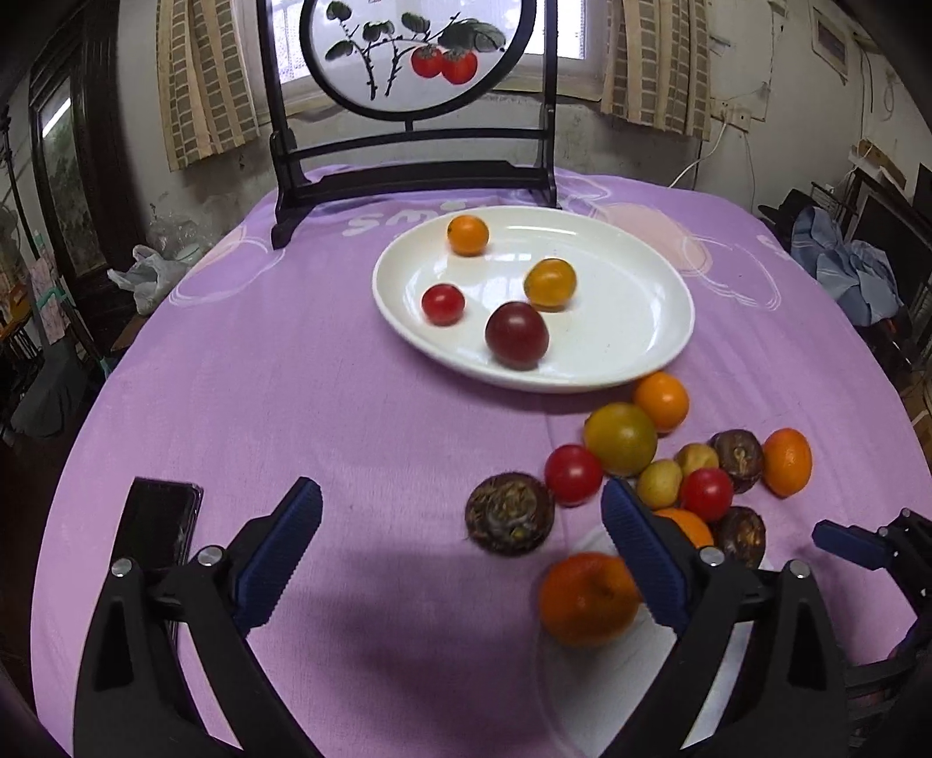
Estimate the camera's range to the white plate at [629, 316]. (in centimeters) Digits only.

26.2

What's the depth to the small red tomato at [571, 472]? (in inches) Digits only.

6.3

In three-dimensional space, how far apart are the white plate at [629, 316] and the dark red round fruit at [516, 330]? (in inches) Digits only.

4.8

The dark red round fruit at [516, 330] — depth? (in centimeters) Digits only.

20.4

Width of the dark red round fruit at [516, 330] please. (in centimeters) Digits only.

3.9

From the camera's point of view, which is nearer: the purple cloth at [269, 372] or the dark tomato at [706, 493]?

dark tomato

